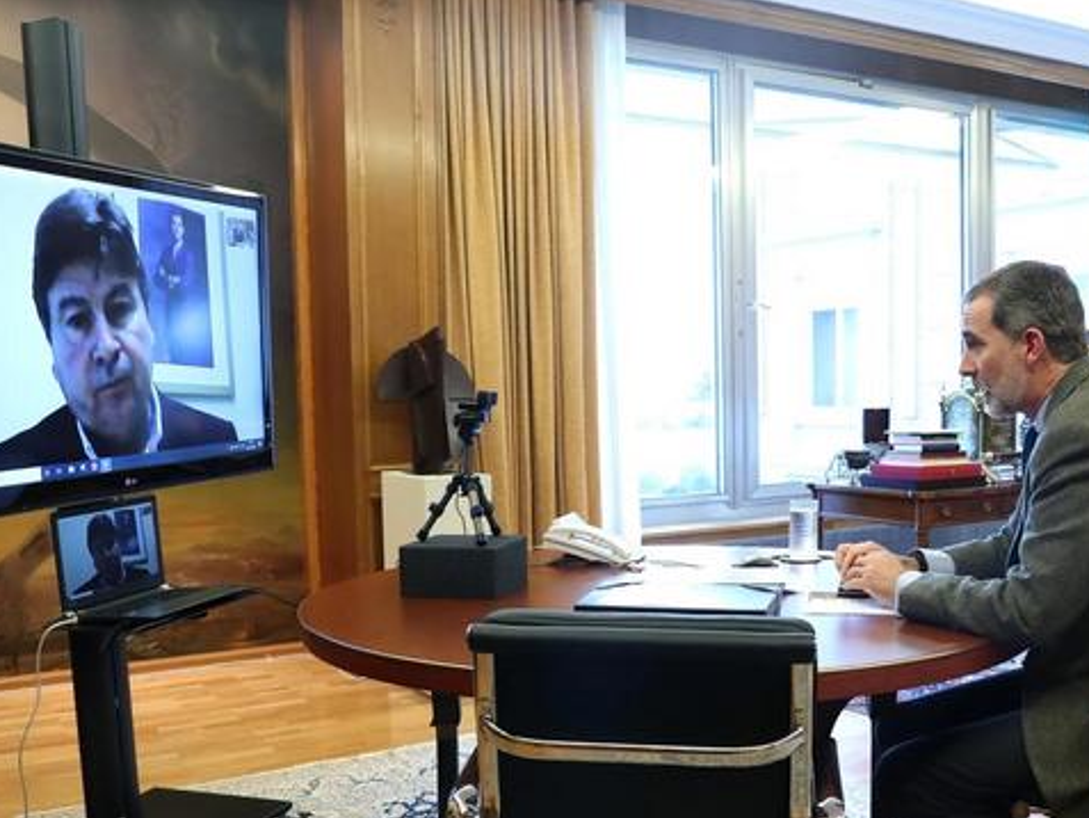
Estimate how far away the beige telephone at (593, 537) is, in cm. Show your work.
Edge pixels: (549, 524), (640, 565)
Actual span parallel to the image plane ~ 20.5 cm
Span in pixels = sqrt((640 - 549)**2 + (565 - 524)**2) = 100 px
Focal length ~ 1240 px
Distance from the camera = focal length * actual span / span in pixels = 1240 * 20.5 / 100 = 254.2 cm
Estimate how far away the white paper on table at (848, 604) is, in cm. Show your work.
Edge pixels: (802, 603), (892, 606)
Actual span parallel to the image plane ~ 15.3 cm
Span in pixels = sqrt((892 - 802)**2 + (606 - 603)**2) = 90 px
Distance from the camera = focal length * actual span / span in pixels = 1240 * 15.3 / 90 = 210.8 cm
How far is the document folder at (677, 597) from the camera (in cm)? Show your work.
Edge pixels: (582, 595), (780, 599)
Actual span parallel to the image plane ~ 31.8 cm
Span in pixels = sqrt((780 - 582)**2 + (599 - 595)**2) = 198 px
Distance from the camera = focal length * actual span / span in pixels = 1240 * 31.8 / 198 = 199.2 cm
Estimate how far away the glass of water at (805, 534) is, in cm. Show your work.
Edge pixels: (804, 498), (803, 563)
Actual span parallel to the image plane ~ 13.7 cm
Span in pixels = sqrt((804 - 803)**2 + (563 - 498)**2) = 65 px
Distance from the camera = focal length * actual span / span in pixels = 1240 * 13.7 / 65 = 261.4 cm
